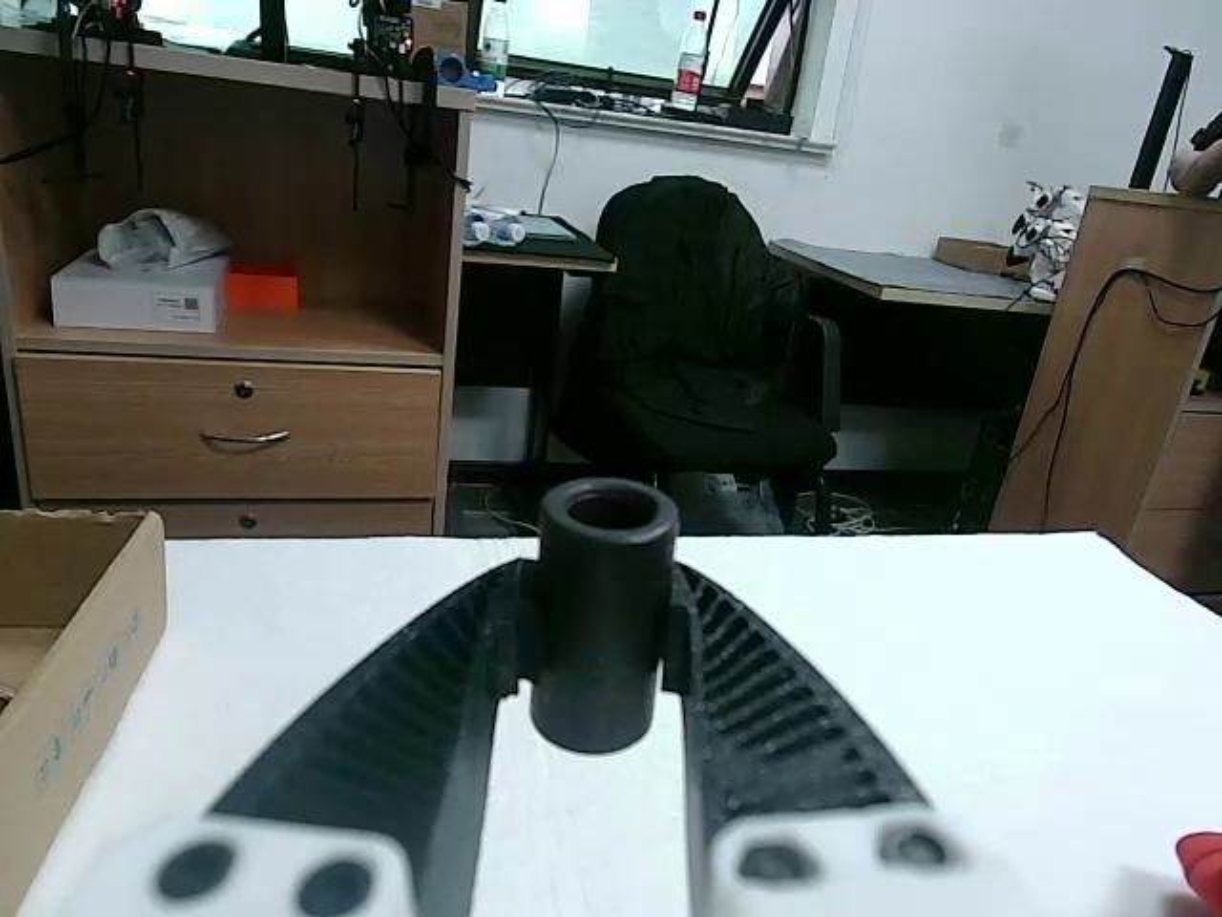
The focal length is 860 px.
Any idea how wide the black sleeve is?
(A) 2cm (B) 4cm
A
what depth is the black sleeve at
(A) 3cm (B) 12cm (C) 6cm (D) 1cm
B
How long does the black sleeve measure from end to end?
(A) 2cm (B) 4cm (C) 1cm
B
